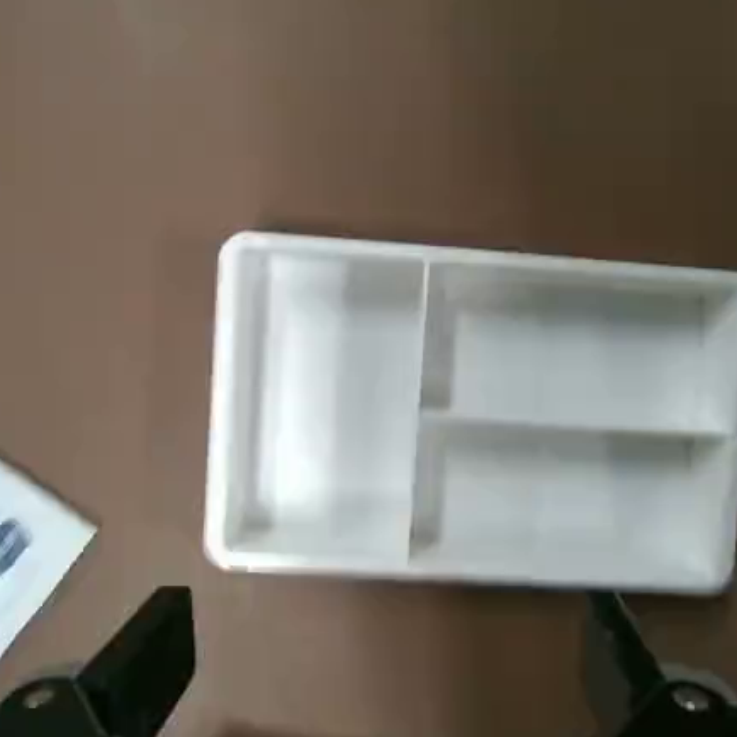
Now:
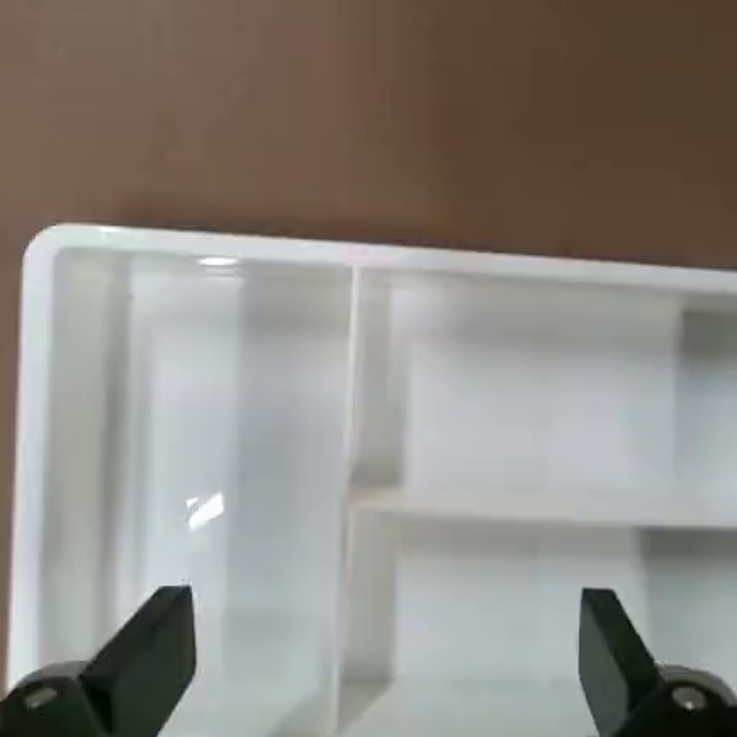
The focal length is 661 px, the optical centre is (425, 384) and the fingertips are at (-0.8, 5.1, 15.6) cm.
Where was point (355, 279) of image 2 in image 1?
[426, 270]
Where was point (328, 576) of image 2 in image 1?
[403, 464]
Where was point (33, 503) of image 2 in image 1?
[225, 426]
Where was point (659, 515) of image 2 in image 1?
[623, 425]
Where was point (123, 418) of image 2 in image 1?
[265, 360]
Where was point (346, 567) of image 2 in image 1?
[414, 460]
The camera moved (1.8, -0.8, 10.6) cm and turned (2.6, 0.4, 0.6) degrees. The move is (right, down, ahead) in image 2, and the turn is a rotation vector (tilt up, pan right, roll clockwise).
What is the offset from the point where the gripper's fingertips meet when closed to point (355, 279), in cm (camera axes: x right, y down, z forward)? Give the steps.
Match in image 1: (426, 270)
Lens distortion: small
Without the rotation = (426, 270) rotated by (-2.6, -0.4, -0.6) degrees = (420, 301)
Disparity in x = 420 - 355 = 65 px
Pixels from centre = 420 - 425 = -5 px
Depth = (focal length * move right - pixels from centre * move ahead) / disparity = (661 * 1.8 - (-5) * 10.6) / 65 = (1189.8 - (-53)) / 65 = 1242.8 / 65 = 19.1 cm
Right of the camera = (x - centre x) * depth / focal length = (355 - 425) * 19.1 / 661 = -2.0 cm
Down from the camera = (y - centre y) * depth / focal length = (279 - 384) * 19.1 / 661 = -3.0 cm
From the fingertips = (right, down, depth) - fingertips = (-2.0, -3.0, 19.1) - (-0.8, 5.1, 15.6) = (-1.2, -8.1, 3.5) cm
Is that point where the fingertips would close? no
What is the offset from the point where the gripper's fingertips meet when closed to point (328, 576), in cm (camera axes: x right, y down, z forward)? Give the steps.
Match in image 1: (403, 464)
Lens distortion: small
Without the rotation = (403, 464) rotated by (-2.6, -0.4, -0.6) degrees = (399, 495)
Disparity in y = 495 - 576 = -81 px
Pixels from centre = 495 - 384 = 111 px
Depth = (focal length * move down - pixels from centre * move ahead) / disparity = (661 * (-0.8) - 111 * 10.6) / (-81) = (-528.8 - 1176.6) / (-81) = -1705.4 / (-81) = 21.1 cm
Right of the camera = (x - centre x) * depth / focal length = (328 - 425) * 21.1 / 661 = -3.1 cm
Down from the camera = (y - centre y) * depth / focal length = (576 - 384) * 21.1 / 661 = 6.1 cm
From the fingertips = (right, down, depth) - fingertips = (-3.1, 6.1, 21.1) - (-0.8, 5.1, 15.6) = (-2.3, 1.0, 5.5) cm
Is that point where the fingertips would close? no
